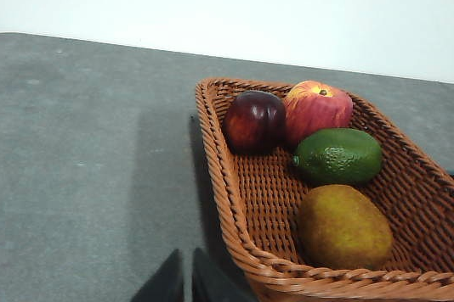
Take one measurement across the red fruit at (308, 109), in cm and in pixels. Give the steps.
Actual size ≈ 6.6 cm
Edges: (285, 117), (348, 96)
Size in pixels = √((348 - 285)² + (117 - 96)²) = 66 px
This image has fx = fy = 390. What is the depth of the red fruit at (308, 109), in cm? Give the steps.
Depth = focal length × actual size / size in pixels = 390 × 6.6 / 66 = 39.0 cm
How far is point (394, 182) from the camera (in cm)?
34.6
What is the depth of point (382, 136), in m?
0.39
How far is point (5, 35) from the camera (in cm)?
67.0
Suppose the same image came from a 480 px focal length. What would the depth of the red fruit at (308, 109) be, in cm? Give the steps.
Depth = focal length × actual size / size in pixels = 480 × 6.6 / 66 = 48.0 cm
